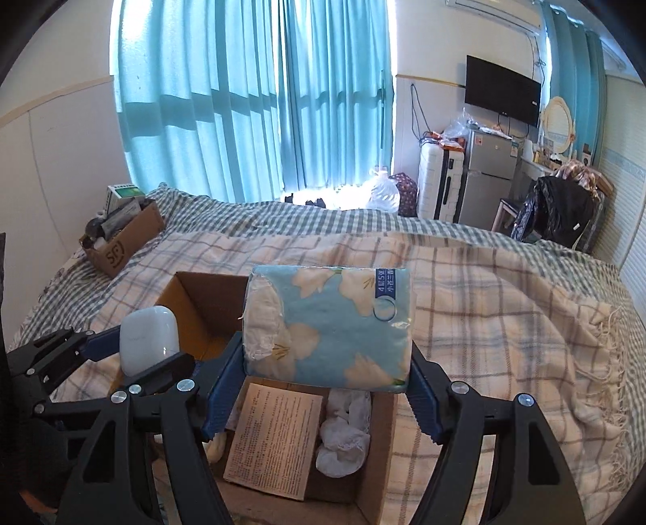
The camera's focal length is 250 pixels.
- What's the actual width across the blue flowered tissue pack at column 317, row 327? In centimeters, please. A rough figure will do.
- roughly 5 cm
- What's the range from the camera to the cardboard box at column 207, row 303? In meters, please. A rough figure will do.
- Somewhere near 0.25 m.
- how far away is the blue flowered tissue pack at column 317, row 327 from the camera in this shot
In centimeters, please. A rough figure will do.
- It's roughly 10 cm from the lens.
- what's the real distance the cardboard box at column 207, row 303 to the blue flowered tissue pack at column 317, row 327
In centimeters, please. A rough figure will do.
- About 20 cm.
